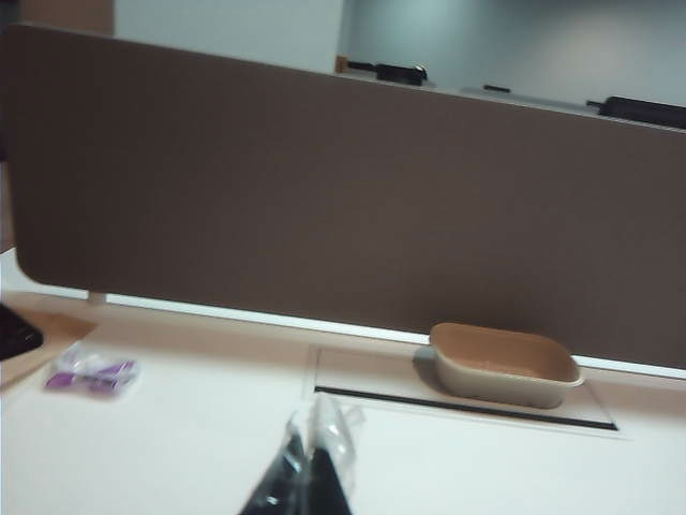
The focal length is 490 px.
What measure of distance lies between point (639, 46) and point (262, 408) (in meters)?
4.31

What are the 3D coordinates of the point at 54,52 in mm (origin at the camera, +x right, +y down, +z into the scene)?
(-332, -230, 543)

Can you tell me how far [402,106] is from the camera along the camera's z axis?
561 millimetres

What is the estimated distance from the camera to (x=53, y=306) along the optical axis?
0.66 meters

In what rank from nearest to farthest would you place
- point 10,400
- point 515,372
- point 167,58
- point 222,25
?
point 10,400
point 167,58
point 515,372
point 222,25

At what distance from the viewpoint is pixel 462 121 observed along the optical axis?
1.858ft

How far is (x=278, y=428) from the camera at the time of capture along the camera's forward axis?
1.671ft

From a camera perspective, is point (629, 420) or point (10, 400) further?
point (629, 420)

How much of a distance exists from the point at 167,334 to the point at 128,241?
13.1cm

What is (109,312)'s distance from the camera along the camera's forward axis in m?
0.67

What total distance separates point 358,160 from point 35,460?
17.39 inches

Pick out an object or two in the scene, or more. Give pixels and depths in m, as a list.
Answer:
- small purple packet (91, 371): 0.530 m

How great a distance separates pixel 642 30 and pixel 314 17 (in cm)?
296.0

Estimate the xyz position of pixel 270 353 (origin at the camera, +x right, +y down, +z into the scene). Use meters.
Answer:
(-0.106, 0.123, 0.633)

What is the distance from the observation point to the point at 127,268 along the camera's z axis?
65.6 centimetres

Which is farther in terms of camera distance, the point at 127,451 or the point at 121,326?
the point at 121,326

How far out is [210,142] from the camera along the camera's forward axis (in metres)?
0.58

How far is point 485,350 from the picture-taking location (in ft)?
2.21
